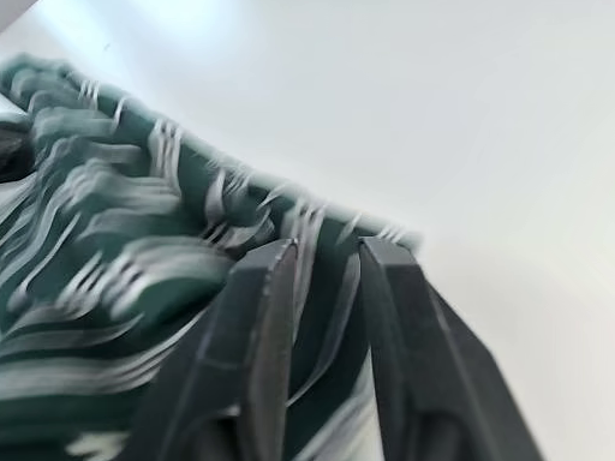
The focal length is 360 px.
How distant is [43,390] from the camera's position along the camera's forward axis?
12.9 centimetres

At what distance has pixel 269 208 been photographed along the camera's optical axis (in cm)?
15.4

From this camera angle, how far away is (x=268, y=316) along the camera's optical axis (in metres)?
0.07

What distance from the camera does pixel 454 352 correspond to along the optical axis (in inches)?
2.36

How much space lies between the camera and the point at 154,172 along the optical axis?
19.1 cm

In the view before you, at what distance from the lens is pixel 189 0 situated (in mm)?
341

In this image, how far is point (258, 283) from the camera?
0.232 feet

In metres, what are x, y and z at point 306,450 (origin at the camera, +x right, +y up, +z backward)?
(0.000, -0.062, -0.100)

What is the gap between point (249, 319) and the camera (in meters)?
0.06

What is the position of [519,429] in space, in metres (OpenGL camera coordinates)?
(0.031, -0.029, -0.051)

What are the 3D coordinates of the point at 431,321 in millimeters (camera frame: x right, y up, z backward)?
(22, -16, -63)

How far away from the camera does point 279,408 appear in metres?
0.07
